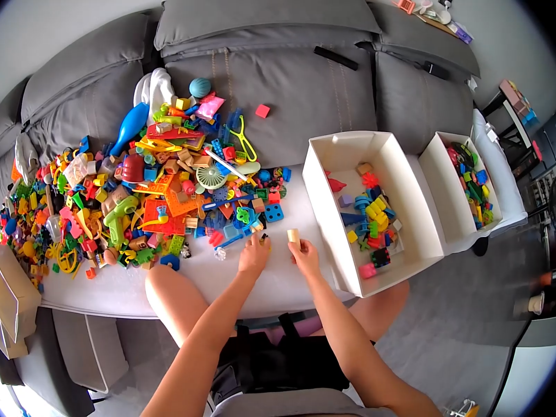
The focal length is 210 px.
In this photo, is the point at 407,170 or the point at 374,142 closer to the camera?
the point at 407,170

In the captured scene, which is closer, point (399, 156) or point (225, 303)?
point (225, 303)

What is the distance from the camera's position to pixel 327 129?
0.613 m

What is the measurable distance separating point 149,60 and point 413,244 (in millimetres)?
1036

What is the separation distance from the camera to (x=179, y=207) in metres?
0.567

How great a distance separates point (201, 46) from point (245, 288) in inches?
28.27

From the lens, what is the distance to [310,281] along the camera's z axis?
0.499 meters

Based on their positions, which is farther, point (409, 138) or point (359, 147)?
point (409, 138)

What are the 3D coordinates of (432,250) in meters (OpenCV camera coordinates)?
(0.440, 0.114, 0.479)

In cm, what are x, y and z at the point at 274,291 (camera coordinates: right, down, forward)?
(-0.8, 23.7, 58.2)

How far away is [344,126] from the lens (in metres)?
0.620

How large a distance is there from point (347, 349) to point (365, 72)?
2.752 ft

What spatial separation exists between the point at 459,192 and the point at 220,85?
87.2 cm

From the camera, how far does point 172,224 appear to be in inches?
21.99

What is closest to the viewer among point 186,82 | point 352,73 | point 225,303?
point 225,303

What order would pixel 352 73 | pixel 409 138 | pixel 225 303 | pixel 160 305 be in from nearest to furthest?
pixel 225 303 < pixel 160 305 < pixel 352 73 < pixel 409 138

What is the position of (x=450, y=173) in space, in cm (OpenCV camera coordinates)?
(63.3, -12.8, 58.4)

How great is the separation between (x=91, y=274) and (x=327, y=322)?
2.459 ft

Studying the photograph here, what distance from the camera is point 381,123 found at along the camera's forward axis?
729 mm

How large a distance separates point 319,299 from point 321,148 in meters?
0.402

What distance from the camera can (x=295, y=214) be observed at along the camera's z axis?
2.128ft

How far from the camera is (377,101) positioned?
0.724 meters

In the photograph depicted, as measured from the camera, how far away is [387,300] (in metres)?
0.464
